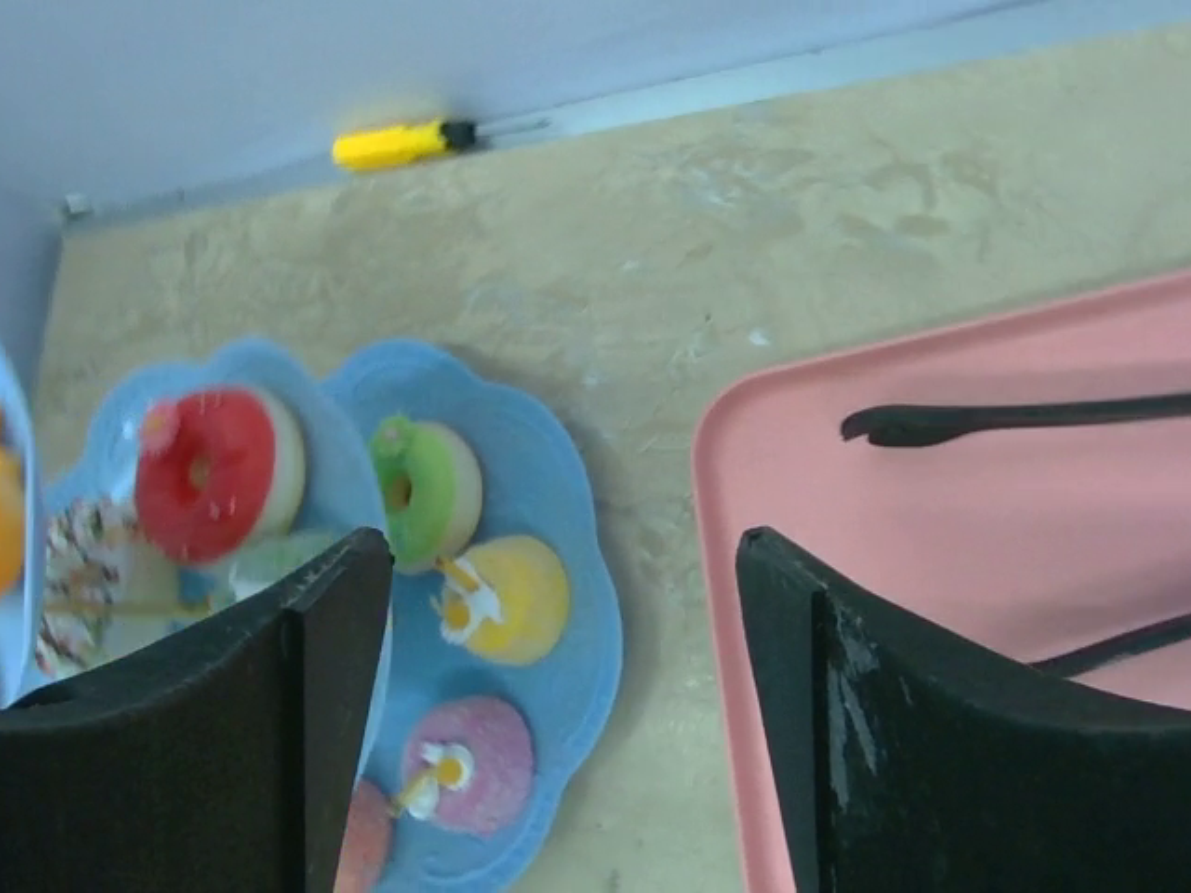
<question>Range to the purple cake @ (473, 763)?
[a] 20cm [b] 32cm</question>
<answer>b</answer>
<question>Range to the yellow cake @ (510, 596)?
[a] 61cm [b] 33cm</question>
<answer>b</answer>
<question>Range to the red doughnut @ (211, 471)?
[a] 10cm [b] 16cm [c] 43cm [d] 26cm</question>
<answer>d</answer>
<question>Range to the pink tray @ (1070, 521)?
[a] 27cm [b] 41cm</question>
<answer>a</answer>
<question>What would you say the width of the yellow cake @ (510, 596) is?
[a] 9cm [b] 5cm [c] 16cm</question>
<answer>b</answer>
